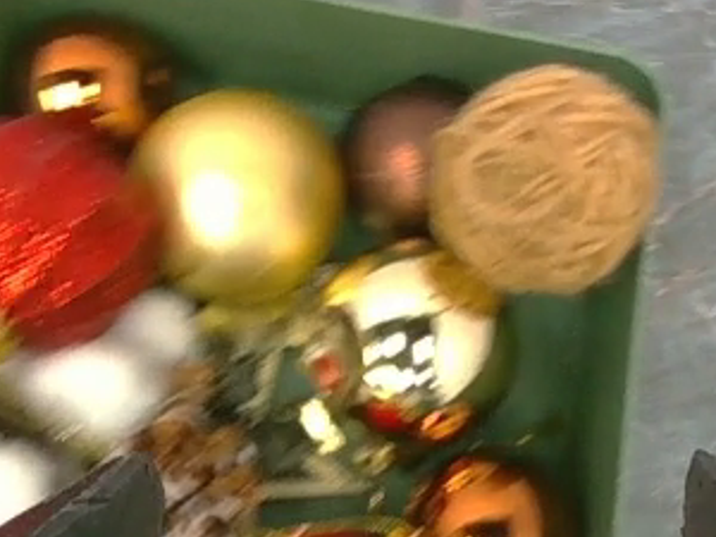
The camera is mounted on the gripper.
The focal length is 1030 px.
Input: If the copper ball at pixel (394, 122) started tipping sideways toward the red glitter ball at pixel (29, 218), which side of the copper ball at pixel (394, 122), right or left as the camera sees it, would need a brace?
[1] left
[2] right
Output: 1
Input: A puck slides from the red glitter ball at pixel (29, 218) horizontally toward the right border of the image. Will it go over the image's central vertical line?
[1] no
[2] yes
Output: 2
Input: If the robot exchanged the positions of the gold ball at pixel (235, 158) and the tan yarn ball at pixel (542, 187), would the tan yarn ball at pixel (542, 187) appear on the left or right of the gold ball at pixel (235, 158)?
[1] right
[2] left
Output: 2
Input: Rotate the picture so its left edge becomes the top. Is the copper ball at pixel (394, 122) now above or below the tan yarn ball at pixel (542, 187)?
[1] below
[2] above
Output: 2
